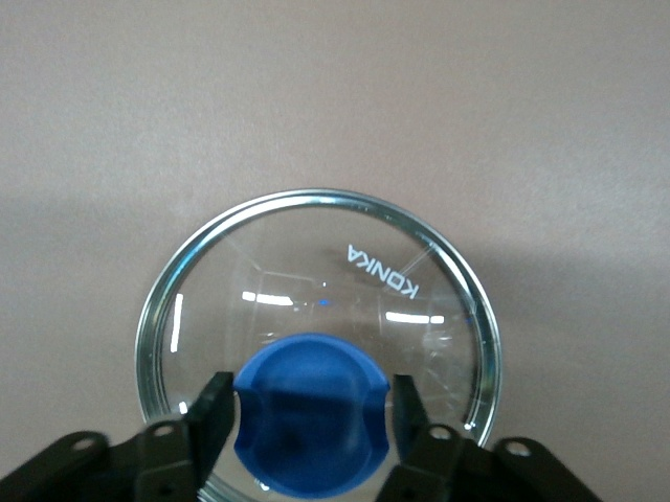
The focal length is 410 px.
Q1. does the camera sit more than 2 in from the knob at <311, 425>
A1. Yes

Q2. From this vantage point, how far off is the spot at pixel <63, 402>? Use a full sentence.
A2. From where the picture was taken, the spot at pixel <63, 402> is about 199 mm away.

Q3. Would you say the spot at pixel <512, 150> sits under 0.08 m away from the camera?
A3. No

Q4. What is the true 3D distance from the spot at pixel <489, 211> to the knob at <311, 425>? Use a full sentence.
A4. The straight-line distance between the spot at pixel <489, 211> and the knob at <311, 425> is 124 mm.

